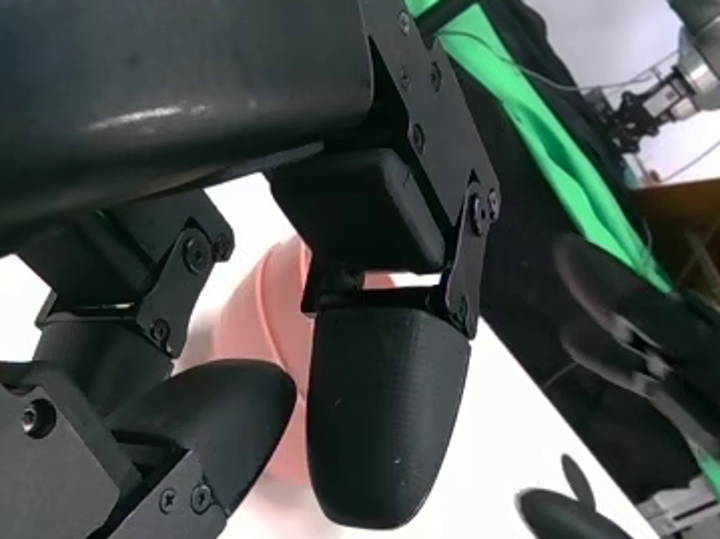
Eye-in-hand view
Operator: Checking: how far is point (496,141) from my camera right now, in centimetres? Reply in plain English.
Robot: In this image, the depth of point (496,141) is roughly 91.0 centimetres.
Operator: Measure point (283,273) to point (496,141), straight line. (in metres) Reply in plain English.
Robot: The distance from point (283,273) to point (496,141) is 0.639 metres.
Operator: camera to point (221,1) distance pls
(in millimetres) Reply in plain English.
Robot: Point (221,1) has a depth from the camera of 76 millimetres.
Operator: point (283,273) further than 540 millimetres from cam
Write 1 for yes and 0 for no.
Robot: 0
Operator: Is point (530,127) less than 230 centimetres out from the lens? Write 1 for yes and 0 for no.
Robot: 1
